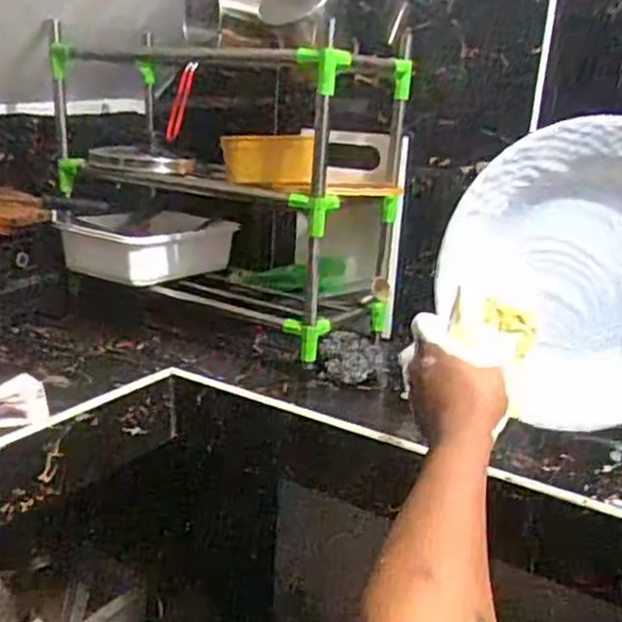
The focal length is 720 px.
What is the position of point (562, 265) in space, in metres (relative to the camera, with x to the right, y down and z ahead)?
(0.213, -0.037, 0.621)

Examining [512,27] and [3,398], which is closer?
[3,398]

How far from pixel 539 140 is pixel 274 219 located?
34.44 inches

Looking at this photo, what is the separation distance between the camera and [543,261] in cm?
61.8

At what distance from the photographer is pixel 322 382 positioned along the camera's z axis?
3.688 feet

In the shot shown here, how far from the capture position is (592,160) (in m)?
0.599

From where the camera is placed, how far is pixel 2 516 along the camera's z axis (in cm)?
92.3

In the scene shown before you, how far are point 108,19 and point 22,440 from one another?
3.139 feet

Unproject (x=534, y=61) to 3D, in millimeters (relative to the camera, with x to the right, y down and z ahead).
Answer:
(349, -387, 1175)

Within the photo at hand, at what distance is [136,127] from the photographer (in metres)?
1.754

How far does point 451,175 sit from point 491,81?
0.154 m

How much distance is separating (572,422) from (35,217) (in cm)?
98.6

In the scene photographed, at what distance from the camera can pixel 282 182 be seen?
1156 mm

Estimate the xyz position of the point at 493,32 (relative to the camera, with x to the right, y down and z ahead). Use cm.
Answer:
(27.9, -42.3, 115.6)

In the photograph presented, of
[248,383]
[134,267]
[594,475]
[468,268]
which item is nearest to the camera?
[468,268]

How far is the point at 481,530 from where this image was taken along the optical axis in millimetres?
472

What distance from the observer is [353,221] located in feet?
4.096

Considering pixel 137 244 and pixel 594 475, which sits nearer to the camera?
pixel 594 475

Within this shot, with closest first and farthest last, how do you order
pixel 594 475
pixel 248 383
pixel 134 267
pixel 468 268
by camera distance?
pixel 468 268
pixel 594 475
pixel 248 383
pixel 134 267

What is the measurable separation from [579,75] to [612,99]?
0.227 feet

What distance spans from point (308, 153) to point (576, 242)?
0.605 m

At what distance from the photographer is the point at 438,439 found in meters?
0.529

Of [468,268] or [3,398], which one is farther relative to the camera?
[3,398]
